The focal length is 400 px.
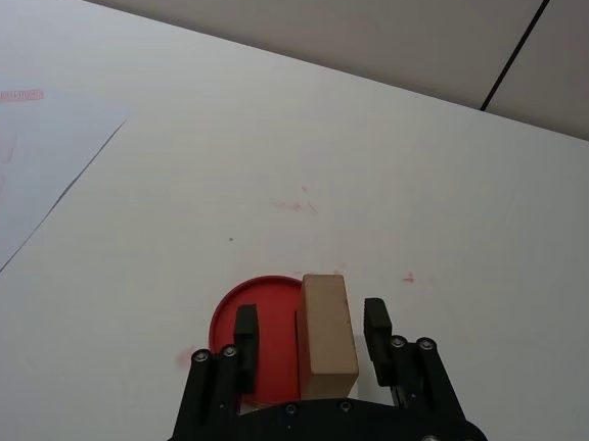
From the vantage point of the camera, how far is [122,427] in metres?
0.167

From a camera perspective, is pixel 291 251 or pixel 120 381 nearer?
pixel 120 381

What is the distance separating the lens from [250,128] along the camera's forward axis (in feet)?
1.016

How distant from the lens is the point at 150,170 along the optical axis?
0.871 ft

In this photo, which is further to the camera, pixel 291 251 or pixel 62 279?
pixel 291 251

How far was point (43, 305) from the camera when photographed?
0.638ft

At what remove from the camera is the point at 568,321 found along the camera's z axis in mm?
242

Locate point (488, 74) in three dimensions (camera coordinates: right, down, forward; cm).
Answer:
(17.5, -13.3, 35.7)

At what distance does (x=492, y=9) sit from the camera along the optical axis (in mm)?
316

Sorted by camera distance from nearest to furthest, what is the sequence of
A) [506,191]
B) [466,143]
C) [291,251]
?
[291,251]
[506,191]
[466,143]

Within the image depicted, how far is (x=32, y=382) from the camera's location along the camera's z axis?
172 mm

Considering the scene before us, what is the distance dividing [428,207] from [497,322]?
0.295 ft

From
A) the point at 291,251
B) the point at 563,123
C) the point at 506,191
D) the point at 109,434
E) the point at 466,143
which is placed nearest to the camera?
the point at 109,434

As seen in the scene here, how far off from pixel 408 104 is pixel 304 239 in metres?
0.191

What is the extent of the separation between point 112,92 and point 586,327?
364 millimetres

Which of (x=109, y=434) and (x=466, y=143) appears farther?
(x=466, y=143)

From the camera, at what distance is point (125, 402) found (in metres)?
0.173

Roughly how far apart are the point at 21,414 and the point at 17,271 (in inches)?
2.88

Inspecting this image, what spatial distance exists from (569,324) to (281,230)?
0.601 ft

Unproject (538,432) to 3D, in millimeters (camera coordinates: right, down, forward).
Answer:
(119, 103, 194)

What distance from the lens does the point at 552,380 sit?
21.4cm

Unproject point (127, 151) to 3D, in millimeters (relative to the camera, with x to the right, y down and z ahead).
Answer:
(-113, -47, 273)

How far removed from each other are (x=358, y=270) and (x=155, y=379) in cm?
12.4
